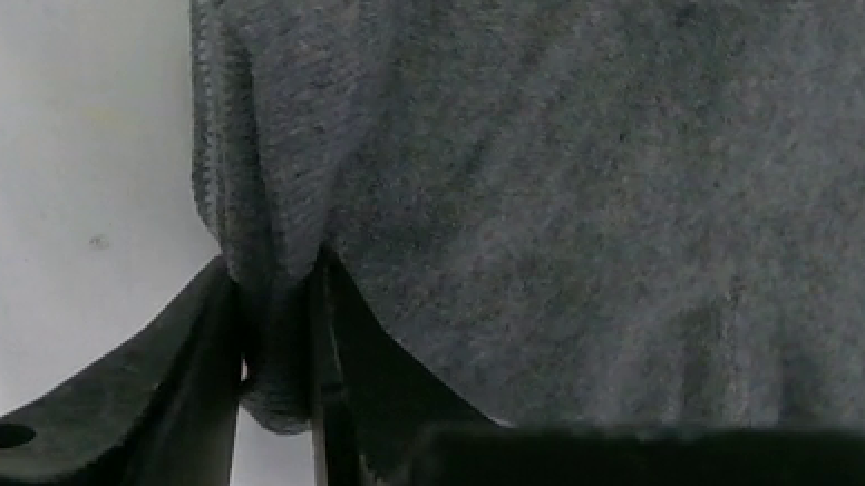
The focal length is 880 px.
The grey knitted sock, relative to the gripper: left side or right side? right
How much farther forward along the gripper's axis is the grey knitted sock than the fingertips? approximately 0.9 centimeters
